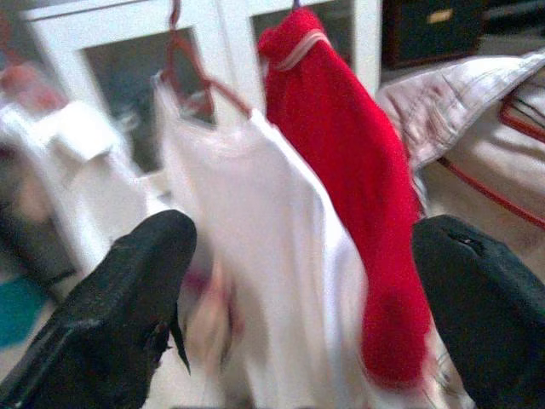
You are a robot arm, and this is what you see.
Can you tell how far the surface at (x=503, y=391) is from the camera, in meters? Looking through the camera, the surface at (x=503, y=391) is about 0.066 meters away.
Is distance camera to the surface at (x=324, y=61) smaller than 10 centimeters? nope
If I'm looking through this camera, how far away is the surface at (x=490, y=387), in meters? The surface at (x=490, y=387) is at a depth of 0.069 meters.
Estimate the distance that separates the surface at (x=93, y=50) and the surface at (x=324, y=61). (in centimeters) The straight-line distance between the surface at (x=93, y=50) and the surface at (x=324, y=61) is 62.0 centimeters.
